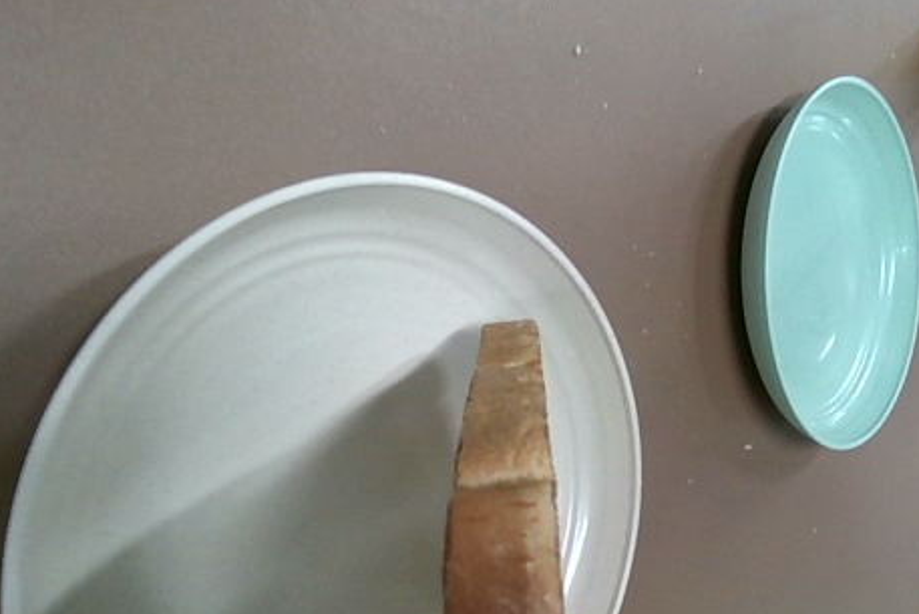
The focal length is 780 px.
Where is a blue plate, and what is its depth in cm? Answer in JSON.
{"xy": [833, 210], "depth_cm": 45.1}
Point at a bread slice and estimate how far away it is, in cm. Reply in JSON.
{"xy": [503, 580], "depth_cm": 11.6}
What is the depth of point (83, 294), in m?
0.183
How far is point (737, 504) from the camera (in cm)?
40.3
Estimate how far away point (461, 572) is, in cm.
11.8
